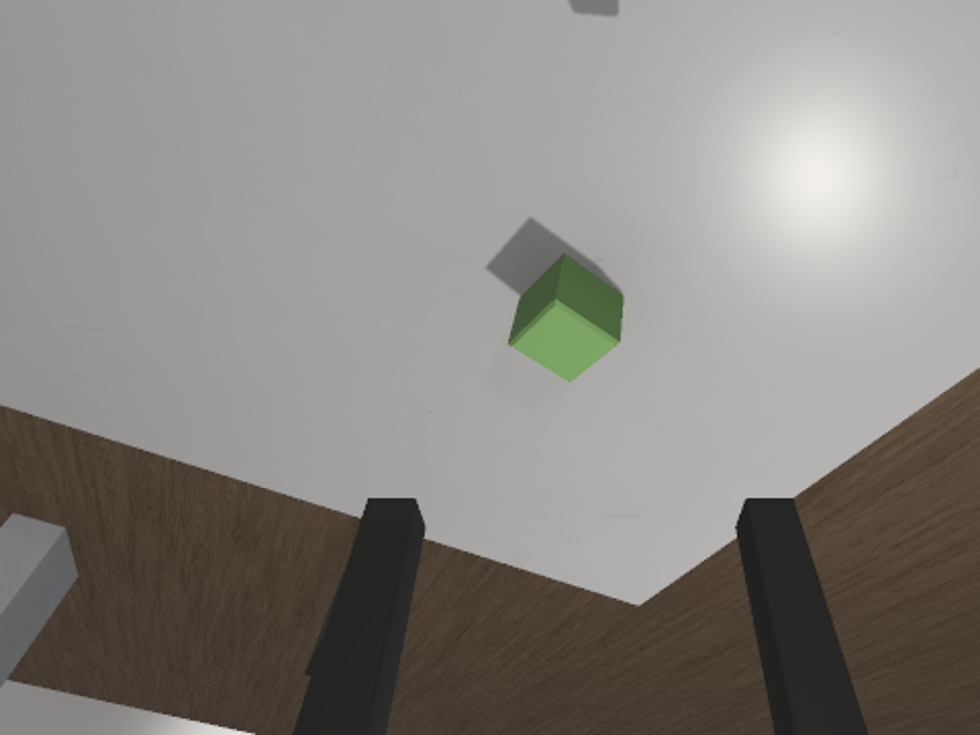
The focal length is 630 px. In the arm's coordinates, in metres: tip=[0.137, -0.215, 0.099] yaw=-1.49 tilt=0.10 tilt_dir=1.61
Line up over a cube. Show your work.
Cube: at (568, 319)
Going straight down, the gripper lands at: (614, 211)
Offset right in the picture ≈ -0.012 m
Offset up in the picture ≈ -0.025 m
Picture right, in the arm's axes = (cos(yaw), sin(yaw)) = (cos(-1.49), sin(-1.49)) = (0.081, -0.997)
Picture up, in the arm's axes = (-sin(yaw), cos(yaw)) = (0.997, 0.081)
Move = offset right × picture right + offset up × picture up = -0.012 × (0.081, -0.997) + (-0.025) × (0.997, 0.081) = (-0.026, 0.010) m
Goal = tip + move = (0.137, -0.215) + (-0.026, 0.010) = (0.111, -0.205) m
Distance to move = √((-0.026)² + 0.010²) = 0.028 m
Lined up already (within 0.02 m)? 0.028 ≥ 0.02, so no
